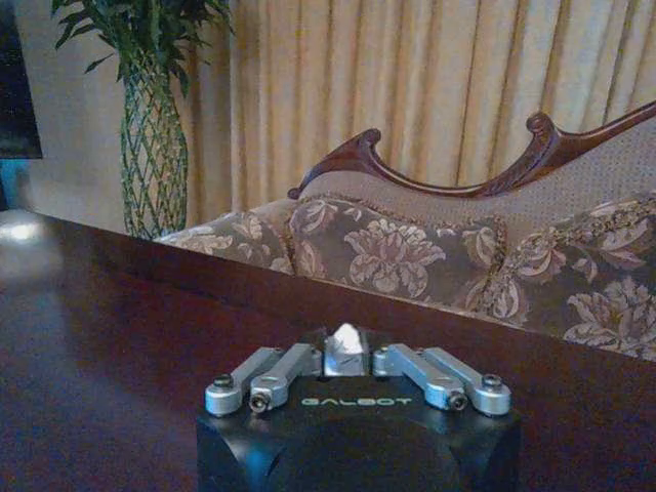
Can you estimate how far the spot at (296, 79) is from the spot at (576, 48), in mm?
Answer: 1287 mm
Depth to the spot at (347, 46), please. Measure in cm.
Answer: 198 cm
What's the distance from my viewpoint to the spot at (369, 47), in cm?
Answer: 193 cm
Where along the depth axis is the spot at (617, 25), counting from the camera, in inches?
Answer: 58 in
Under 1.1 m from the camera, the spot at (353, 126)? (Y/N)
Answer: N
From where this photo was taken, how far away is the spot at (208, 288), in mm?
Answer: 338 mm
